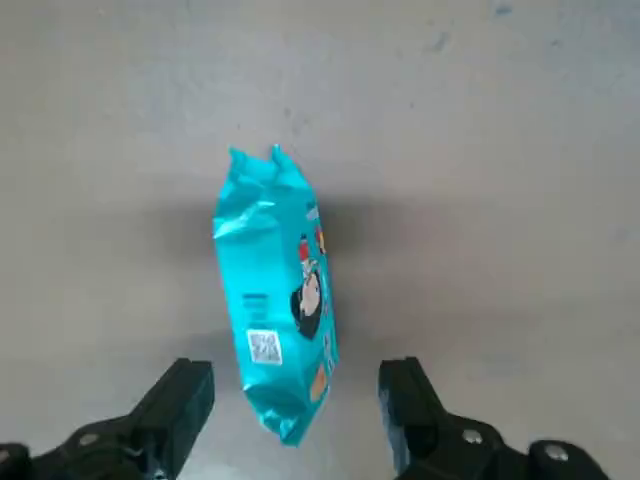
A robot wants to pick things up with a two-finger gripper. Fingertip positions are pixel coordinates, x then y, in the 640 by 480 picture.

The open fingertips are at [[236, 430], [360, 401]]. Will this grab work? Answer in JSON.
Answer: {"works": false, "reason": "slips"}

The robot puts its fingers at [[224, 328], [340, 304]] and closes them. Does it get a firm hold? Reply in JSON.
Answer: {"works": true}

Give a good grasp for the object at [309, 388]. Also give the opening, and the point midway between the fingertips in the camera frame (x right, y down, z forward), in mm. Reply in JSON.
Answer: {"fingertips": [[210, 294], [344, 274]], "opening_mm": 65, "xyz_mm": [-22, 19, 186]}

